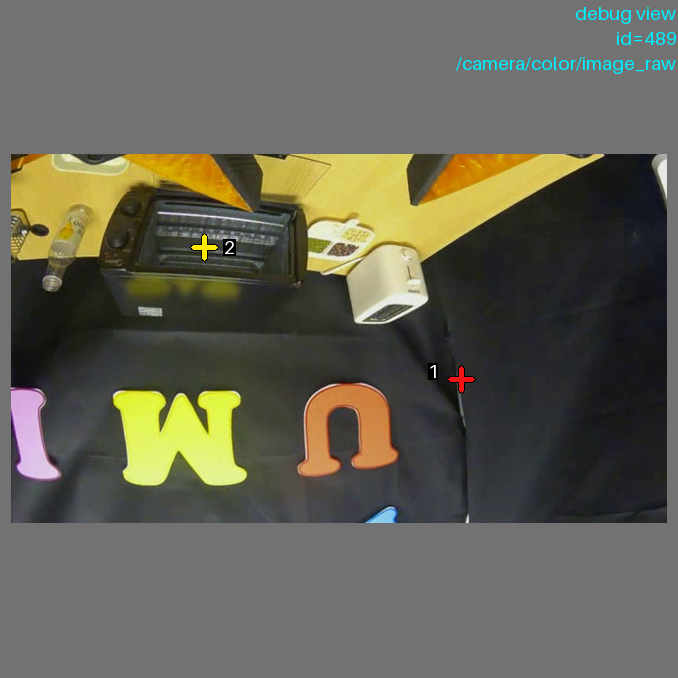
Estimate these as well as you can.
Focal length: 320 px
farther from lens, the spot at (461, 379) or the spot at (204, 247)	the spot at (461, 379)
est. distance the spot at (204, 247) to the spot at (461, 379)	81.8 centimeters
